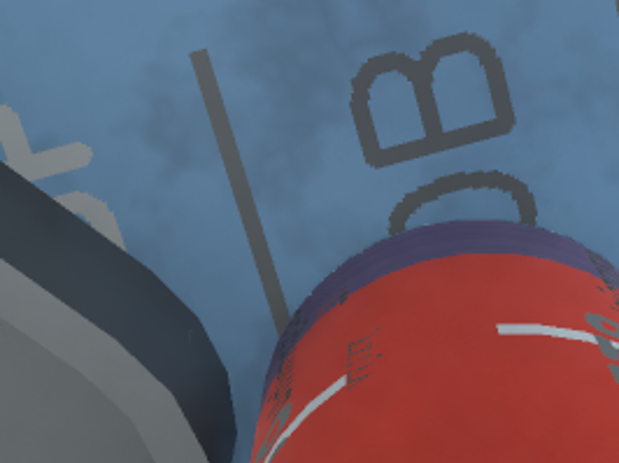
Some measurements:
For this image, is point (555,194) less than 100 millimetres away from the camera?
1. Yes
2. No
2
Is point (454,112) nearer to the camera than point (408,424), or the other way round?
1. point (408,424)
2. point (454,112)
1
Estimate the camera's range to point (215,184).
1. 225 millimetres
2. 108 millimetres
1
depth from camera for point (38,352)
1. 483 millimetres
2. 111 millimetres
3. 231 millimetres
3
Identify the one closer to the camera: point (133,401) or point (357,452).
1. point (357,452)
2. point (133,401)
1
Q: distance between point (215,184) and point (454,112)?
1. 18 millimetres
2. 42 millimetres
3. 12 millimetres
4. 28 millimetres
2
